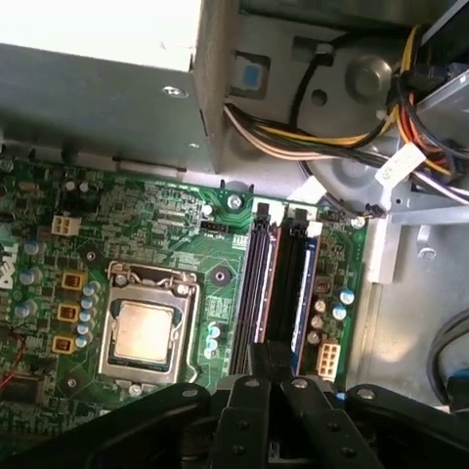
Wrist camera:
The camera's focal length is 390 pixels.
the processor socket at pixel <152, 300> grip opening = 4.7 cm
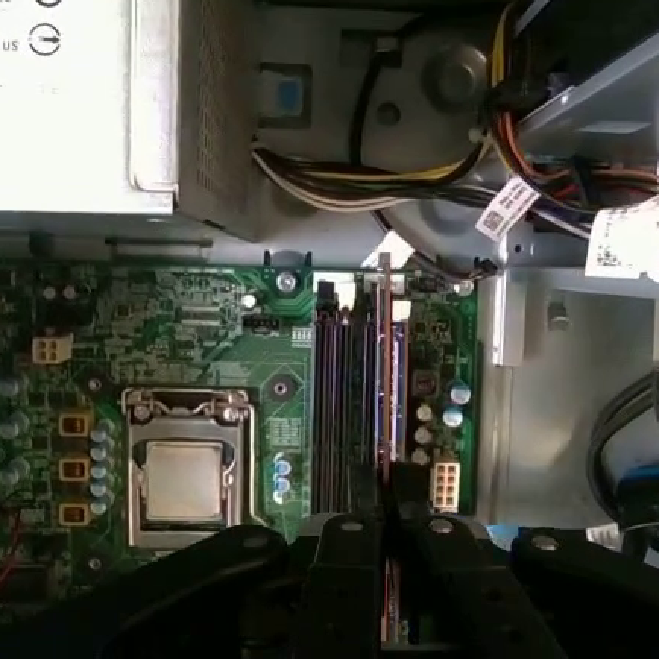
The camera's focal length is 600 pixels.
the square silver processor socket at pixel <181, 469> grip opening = 3.0 cm
